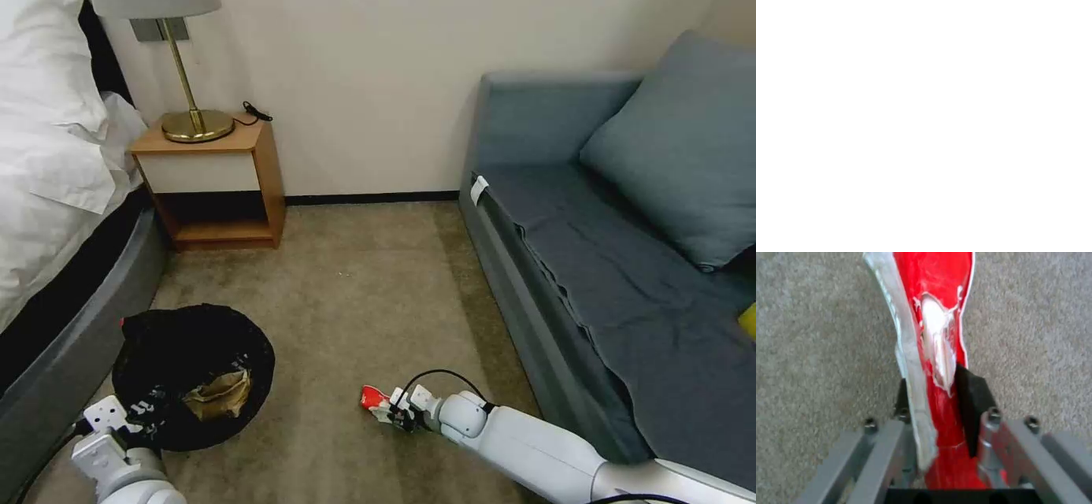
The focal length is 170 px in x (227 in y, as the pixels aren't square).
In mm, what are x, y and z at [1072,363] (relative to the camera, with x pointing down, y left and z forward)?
(-11, -151, 171)

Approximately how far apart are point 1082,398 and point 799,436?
250mm

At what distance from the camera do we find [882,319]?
0.138m

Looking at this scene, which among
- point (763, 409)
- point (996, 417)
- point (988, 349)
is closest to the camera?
point (996, 417)

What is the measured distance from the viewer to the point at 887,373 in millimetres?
134

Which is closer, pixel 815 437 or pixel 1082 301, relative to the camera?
pixel 815 437

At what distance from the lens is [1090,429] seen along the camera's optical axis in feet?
0.542

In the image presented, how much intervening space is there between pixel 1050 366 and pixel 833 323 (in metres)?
0.198

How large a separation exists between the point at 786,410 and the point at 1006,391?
6.81 inches

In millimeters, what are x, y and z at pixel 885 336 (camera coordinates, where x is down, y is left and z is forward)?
(-25, 31, 137)

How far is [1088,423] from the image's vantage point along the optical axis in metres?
0.166

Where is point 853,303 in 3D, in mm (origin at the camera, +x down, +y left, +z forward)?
(-44, 56, 134)

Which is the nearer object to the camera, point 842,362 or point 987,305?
point 842,362

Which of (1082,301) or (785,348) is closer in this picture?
(785,348)

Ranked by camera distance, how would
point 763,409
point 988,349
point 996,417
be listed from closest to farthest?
1. point 996,417
2. point 763,409
3. point 988,349

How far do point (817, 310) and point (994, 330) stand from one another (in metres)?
0.150

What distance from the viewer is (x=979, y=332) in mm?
155

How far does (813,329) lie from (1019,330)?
0.179 metres

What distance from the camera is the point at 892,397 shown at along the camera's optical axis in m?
0.132

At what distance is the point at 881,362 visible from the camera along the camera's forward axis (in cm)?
13.4

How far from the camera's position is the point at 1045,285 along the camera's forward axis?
176mm

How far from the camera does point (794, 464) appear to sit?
11.4 centimetres

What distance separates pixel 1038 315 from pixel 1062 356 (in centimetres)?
4.0
